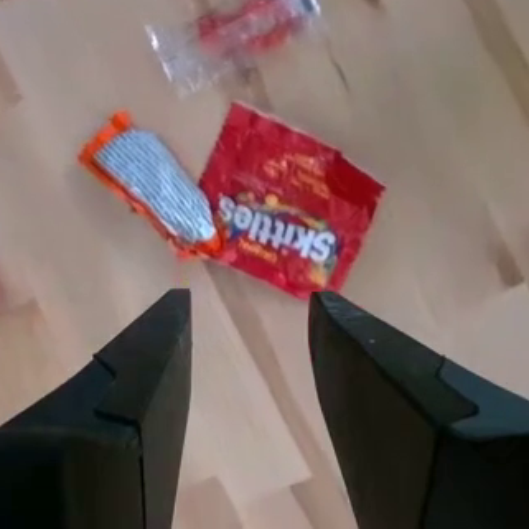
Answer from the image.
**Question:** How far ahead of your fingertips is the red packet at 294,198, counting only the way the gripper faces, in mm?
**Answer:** 144 mm

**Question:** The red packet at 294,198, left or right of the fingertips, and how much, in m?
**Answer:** 0.027 m right

